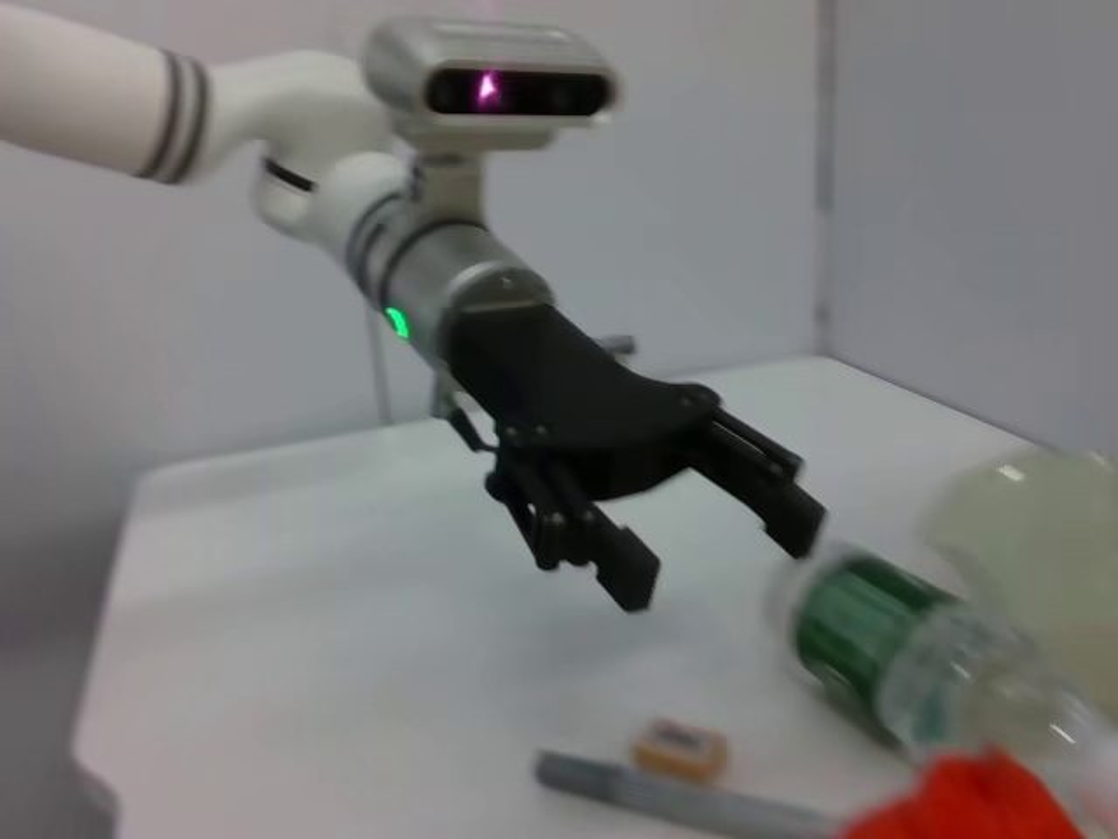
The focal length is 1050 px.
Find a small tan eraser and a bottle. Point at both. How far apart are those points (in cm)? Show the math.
Small tan eraser: at (676, 750), depth ≈ 42.3 cm
Bottle: at (910, 659), depth ≈ 40.7 cm
Gap in the image plane ≈ 9.6 cm
Depth gap = 42.3 − 40.7 = 1.6 cm
Distance = √(gap in the image plane² + depth gap²) = √(9.6² + 1.6²) = 9.7 cm
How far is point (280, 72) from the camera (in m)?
0.514
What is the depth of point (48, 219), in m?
0.786
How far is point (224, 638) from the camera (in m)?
0.573
